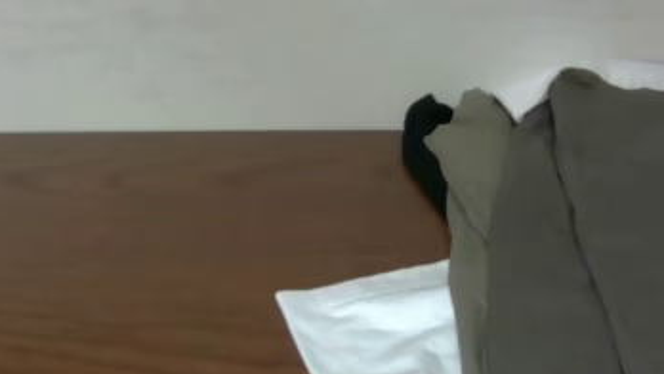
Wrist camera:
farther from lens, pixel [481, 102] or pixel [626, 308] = Pixel [481, 102].
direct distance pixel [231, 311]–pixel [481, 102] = 12 in.
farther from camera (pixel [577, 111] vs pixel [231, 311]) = Pixel [577, 111].
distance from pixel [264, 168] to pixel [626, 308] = 13 in.
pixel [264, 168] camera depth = 22 in.
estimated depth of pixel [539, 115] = 21 in.
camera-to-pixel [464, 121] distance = 22 in.
